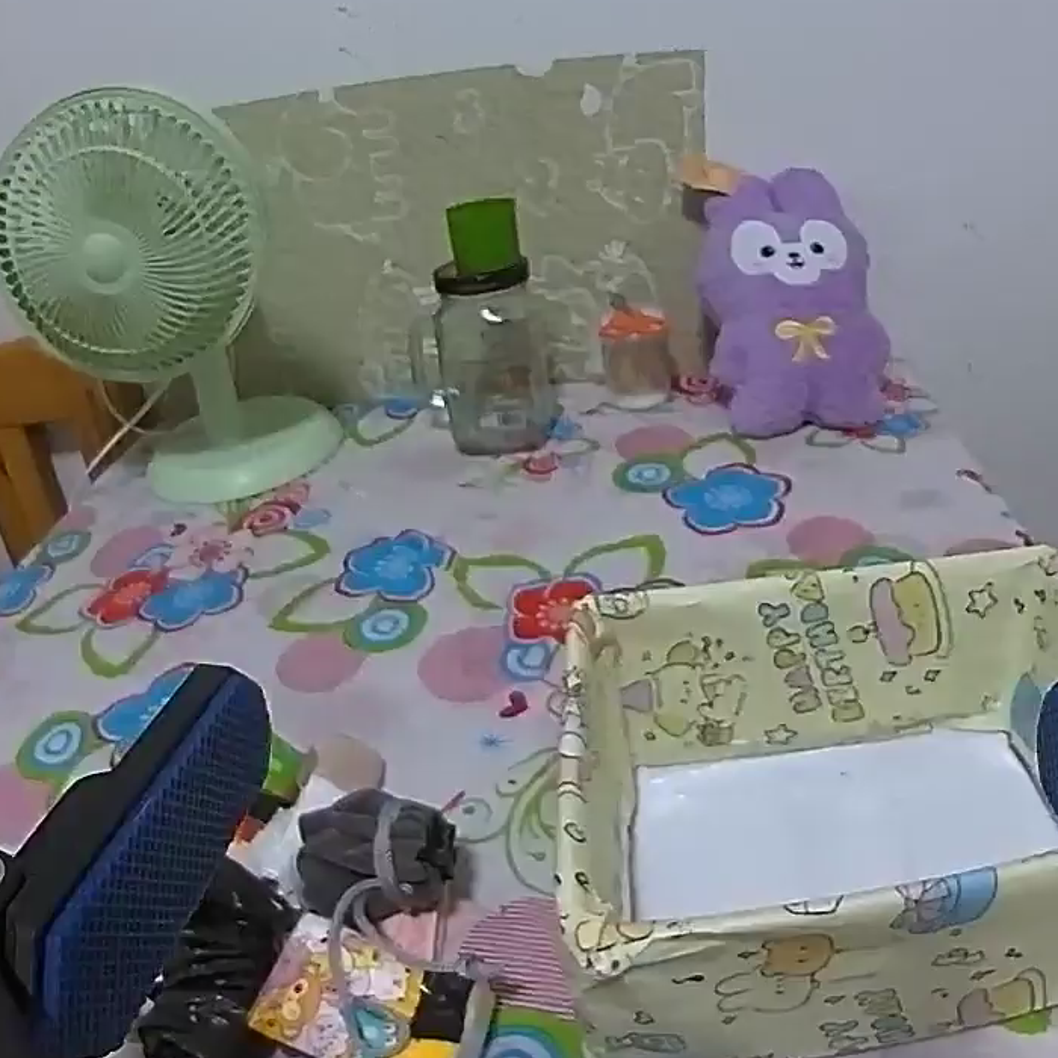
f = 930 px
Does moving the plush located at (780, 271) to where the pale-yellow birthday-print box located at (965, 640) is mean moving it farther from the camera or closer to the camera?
closer

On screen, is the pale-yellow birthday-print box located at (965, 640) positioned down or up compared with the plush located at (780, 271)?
down

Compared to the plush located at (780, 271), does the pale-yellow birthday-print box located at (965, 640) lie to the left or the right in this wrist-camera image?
right

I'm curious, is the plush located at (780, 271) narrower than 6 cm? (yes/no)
No

